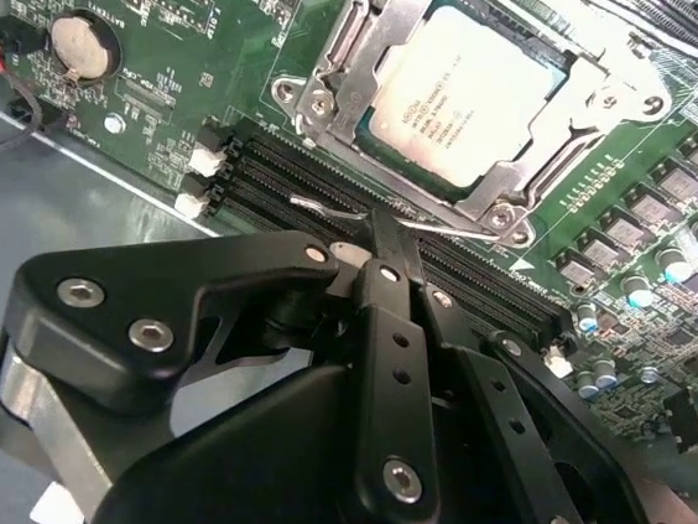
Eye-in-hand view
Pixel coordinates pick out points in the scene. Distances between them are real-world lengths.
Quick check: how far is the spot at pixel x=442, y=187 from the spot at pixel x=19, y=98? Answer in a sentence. The distance is about 0.159 m.
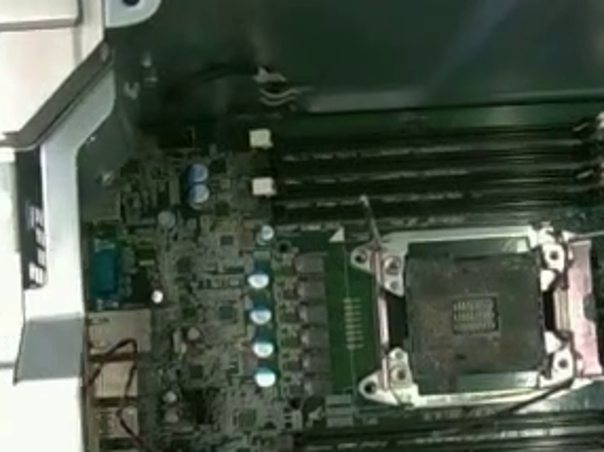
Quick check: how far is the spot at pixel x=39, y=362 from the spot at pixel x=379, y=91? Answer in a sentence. The distance is about 0.211 m.
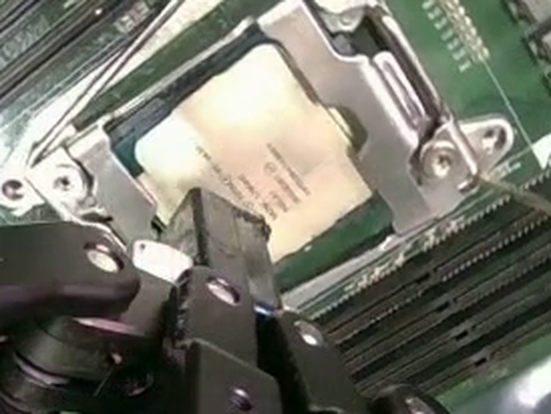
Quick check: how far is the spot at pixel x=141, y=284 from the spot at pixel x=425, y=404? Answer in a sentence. The distance is about 0.048 m.
